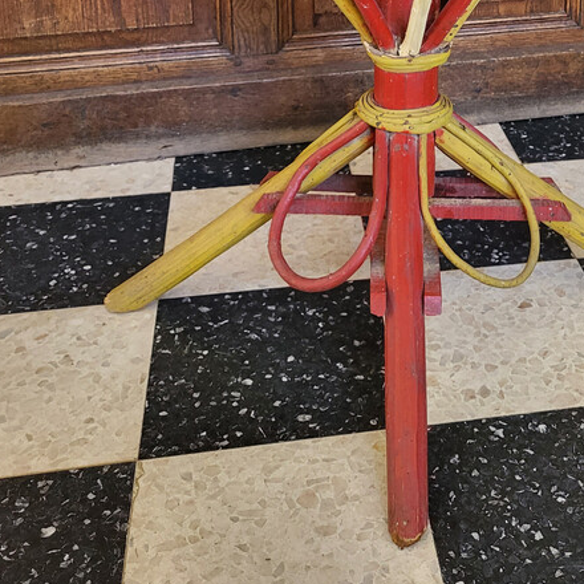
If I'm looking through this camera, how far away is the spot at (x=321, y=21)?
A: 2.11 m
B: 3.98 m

A

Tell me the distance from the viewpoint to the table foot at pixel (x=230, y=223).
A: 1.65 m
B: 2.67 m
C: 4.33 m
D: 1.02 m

A

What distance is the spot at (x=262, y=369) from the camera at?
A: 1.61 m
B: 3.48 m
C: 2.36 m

A

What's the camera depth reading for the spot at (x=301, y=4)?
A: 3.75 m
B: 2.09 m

B

